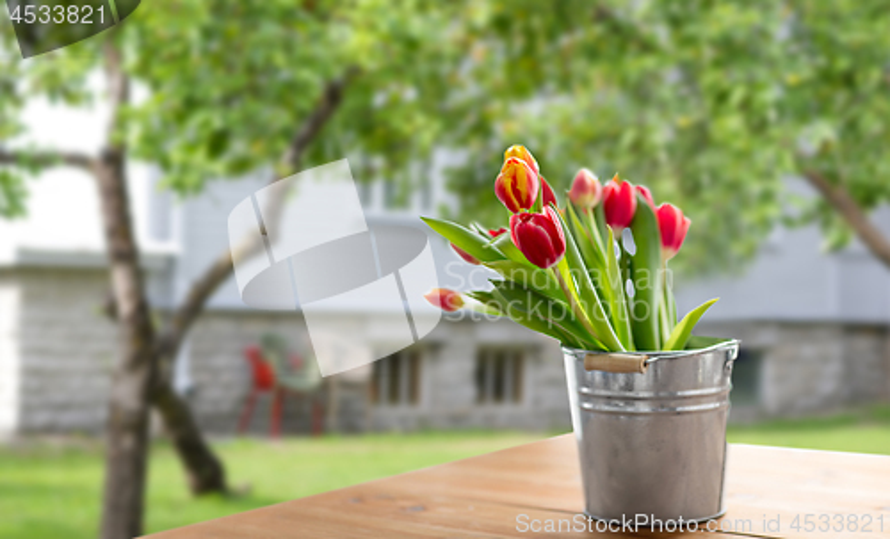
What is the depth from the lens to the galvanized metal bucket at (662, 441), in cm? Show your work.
Edges: (660, 351), (660, 520)
True size parallel to the image plane: about 15.1 cm
Apparent size = 520 - 351 = 169 px
Focal length: about 880 px
Depth = focal length * true size / apparent size = 880 * 15.1 / 169 = 78.6 cm
